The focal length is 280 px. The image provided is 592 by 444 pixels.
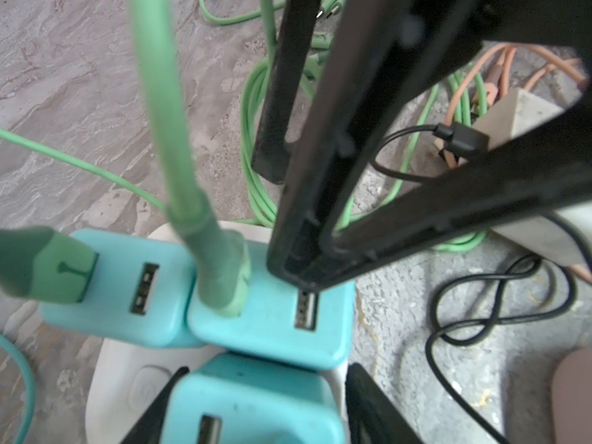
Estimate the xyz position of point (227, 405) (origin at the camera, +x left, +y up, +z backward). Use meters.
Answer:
(0.015, -0.038, -0.060)

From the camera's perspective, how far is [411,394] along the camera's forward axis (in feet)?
0.430

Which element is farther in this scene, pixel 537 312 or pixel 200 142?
pixel 200 142

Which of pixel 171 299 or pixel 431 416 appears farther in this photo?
pixel 431 416

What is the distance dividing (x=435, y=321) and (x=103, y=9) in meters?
0.318

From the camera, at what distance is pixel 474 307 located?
0.144m

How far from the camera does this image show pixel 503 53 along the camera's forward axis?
0.625ft

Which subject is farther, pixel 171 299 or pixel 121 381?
pixel 121 381

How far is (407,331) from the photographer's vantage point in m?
0.140

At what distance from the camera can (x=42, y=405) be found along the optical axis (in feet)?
0.405

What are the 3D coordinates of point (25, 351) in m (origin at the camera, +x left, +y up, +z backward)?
(0.142, -0.063, -0.131)

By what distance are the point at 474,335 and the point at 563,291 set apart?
55 millimetres

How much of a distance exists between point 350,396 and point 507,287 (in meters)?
0.106

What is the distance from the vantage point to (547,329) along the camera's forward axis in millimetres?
142

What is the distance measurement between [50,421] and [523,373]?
8.71 inches

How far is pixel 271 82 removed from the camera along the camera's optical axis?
0.088m

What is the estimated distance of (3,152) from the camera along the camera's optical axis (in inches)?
6.68
